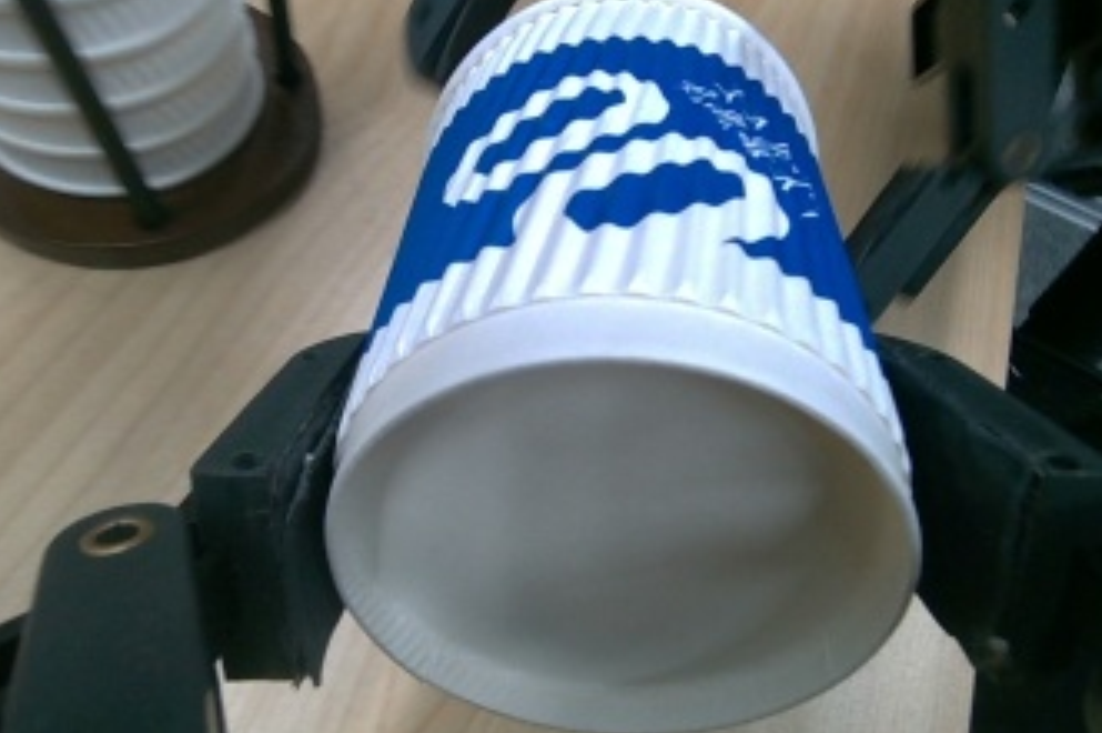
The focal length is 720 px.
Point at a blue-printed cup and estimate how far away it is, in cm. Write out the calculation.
Location: (620, 528)
Endpoints: (340, 449), (858, 298)
Size in the image = sqrt((858 - 340)^2 + (449 - 298)^2) = 540 px
Real size ≈ 5.3 cm
Depth = focal length * real size / size in the image = 720 * 5.3 / 540 = 7.1 cm
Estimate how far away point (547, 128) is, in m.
0.080
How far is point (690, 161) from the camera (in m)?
0.074
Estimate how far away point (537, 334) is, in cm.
6.0
